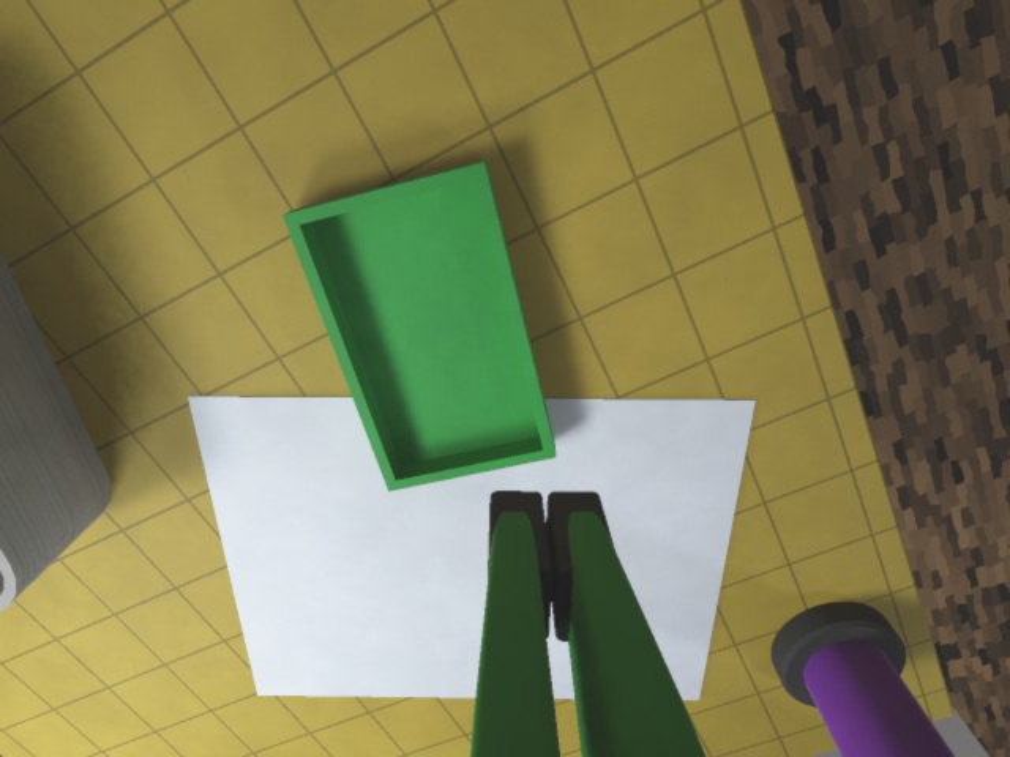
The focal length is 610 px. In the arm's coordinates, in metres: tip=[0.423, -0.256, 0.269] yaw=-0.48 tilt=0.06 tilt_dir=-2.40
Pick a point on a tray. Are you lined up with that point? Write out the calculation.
Tray: pixel (426, 325)
Spot straight below the gripper: (524, 260)
Gap right in the image ~ -0.057 m
Gap up in the image ~ -0.038 m
Image right, in the arm's axes = (cos(yaw), sin(yaw)) = (cos(-0.48), sin(-0.48)) = (0.887, -0.462)
Image up, in the arm's axes = (-sin(yaw), cos(yaw)) = (0.462, 0.887)
Move = gap right * image right + gap up * image up = -0.057 * (0.887, -0.462) + (-0.038) * (0.462, 0.887) = (-0.068, -0.007) m
Target = tip + move = (0.423, -0.256) + (-0.068, -0.007) = (0.355, -0.263) m
Length of the move = sqrt((-0.068)**2 + (-0.007)**2) = 0.068 m
Lined up (within 0.02 m)? 0.068 >= 0.02, so no
